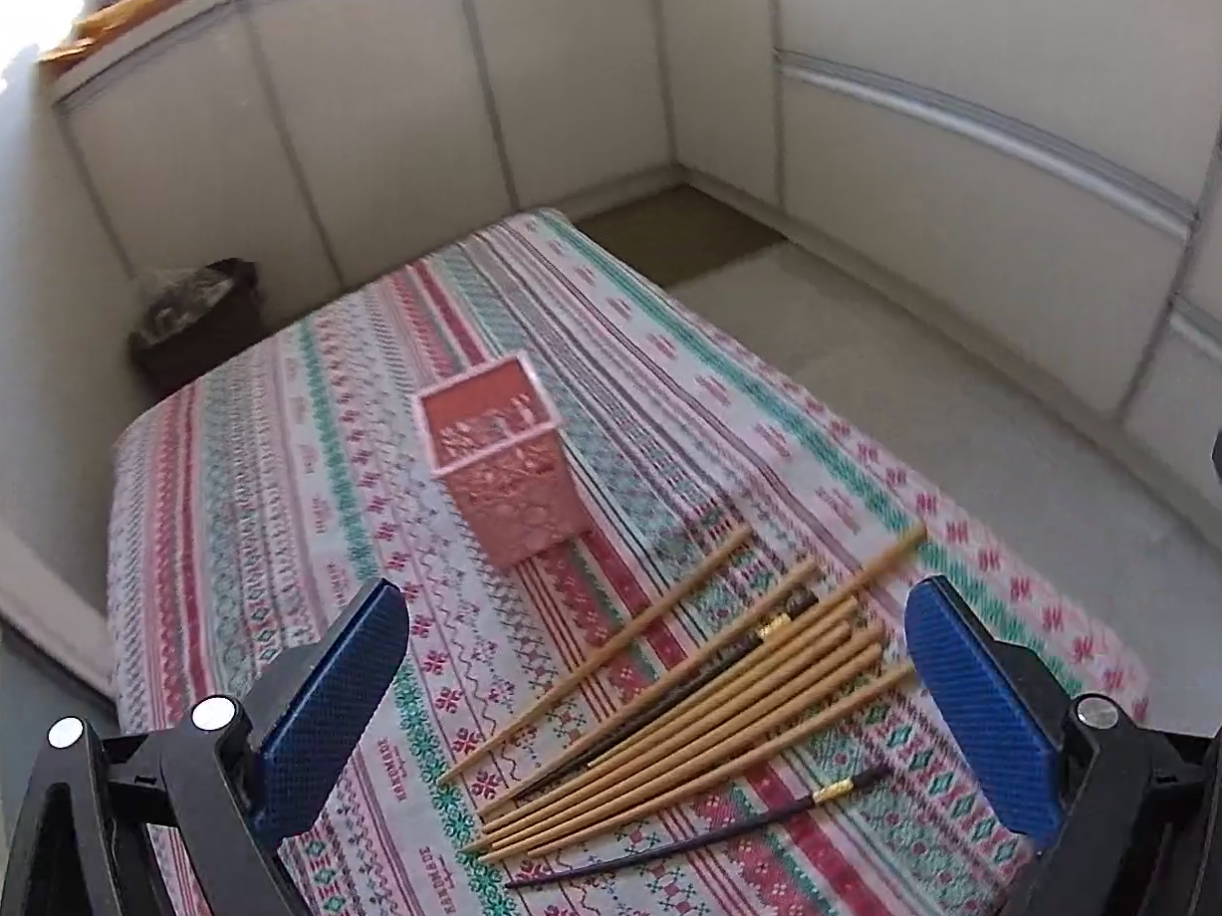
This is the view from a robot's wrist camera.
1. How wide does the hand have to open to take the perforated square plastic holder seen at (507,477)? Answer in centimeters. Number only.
7.0
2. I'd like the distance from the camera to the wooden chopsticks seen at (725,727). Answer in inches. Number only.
11.9
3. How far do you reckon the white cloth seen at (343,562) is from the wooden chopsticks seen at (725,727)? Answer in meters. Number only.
0.295
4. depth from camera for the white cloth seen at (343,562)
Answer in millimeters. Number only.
404
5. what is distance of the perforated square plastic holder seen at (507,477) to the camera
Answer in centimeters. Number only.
32.7
